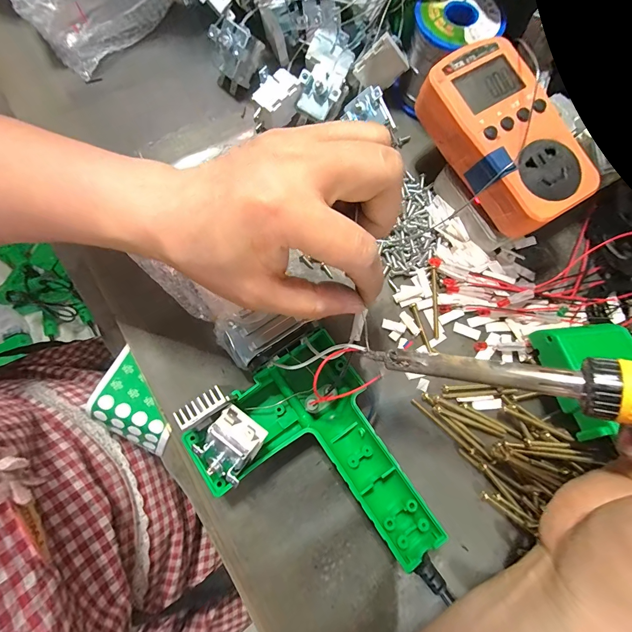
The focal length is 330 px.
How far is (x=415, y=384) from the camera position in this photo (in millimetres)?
243

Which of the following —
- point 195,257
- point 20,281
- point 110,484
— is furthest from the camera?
point 20,281

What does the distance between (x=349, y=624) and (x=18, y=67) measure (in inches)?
20.48

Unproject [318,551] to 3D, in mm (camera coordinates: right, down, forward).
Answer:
(2, 160, 222)

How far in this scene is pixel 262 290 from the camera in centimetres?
14.9

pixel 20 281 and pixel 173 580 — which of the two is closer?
pixel 173 580

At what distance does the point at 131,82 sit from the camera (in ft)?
0.950

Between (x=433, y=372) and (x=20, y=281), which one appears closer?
(x=433, y=372)

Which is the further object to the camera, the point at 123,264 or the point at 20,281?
the point at 20,281

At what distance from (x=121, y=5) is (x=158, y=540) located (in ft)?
1.464

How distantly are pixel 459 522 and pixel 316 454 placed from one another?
4.40 inches

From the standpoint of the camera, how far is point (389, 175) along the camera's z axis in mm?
129

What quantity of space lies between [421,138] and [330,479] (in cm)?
29.1

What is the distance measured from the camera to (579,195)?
20.8 centimetres

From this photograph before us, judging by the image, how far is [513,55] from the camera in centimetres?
21.9

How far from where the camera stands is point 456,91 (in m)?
0.214

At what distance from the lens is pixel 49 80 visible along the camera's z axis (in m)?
0.284

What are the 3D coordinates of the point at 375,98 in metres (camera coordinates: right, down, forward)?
(0.046, -0.168, 0.251)

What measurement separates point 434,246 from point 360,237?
151mm

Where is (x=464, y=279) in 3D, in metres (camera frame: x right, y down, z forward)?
(0.115, -0.028, 0.254)

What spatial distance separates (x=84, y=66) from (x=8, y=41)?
0.296 ft

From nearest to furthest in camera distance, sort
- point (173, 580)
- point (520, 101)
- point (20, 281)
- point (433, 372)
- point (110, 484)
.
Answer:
point (433, 372), point (520, 101), point (110, 484), point (173, 580), point (20, 281)

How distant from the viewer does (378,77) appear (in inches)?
10.39
